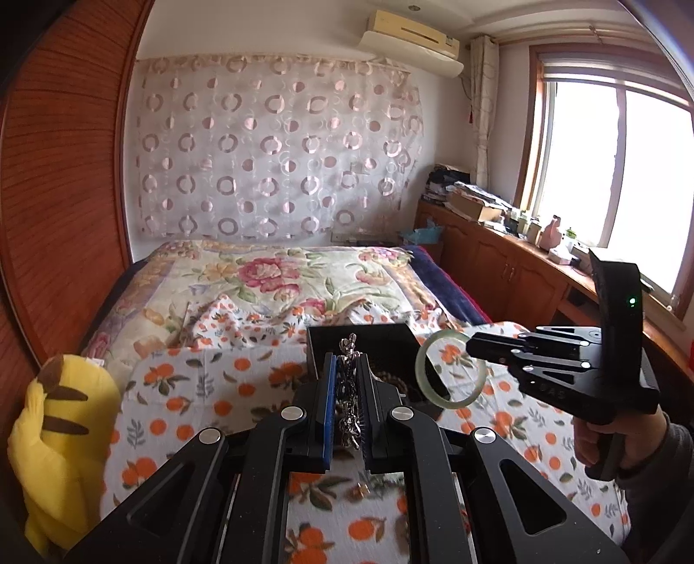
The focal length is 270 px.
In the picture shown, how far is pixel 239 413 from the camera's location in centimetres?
25.1

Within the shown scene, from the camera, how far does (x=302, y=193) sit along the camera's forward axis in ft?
6.367

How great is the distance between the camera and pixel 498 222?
1.631 m

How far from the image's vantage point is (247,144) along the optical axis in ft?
5.298

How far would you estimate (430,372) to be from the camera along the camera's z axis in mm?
269

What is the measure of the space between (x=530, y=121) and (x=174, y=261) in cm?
247.9

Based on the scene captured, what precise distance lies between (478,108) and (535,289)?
1.544 m

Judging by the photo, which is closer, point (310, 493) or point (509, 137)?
point (310, 493)

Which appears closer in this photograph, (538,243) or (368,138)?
(538,243)

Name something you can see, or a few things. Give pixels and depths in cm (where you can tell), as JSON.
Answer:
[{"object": "wooden cabinet", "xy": [498, 260], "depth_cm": 146.0}, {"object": "bangle", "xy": [419, 372]}, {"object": "box", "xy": [390, 339], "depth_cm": 33.6}, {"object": "yellow plush toy", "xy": [57, 434]}]

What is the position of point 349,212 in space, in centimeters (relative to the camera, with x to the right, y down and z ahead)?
(2.2, -67.6, 210.9)

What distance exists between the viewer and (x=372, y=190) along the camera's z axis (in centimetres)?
205.4

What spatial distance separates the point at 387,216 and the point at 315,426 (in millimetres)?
2259

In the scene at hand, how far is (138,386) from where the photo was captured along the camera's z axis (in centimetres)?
24.2

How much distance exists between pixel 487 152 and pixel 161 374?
2460 millimetres

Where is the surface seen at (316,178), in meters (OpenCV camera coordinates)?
(-0.229, -0.894, 1.910)

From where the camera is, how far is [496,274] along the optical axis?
4.861ft

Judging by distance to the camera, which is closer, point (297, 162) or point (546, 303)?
point (546, 303)
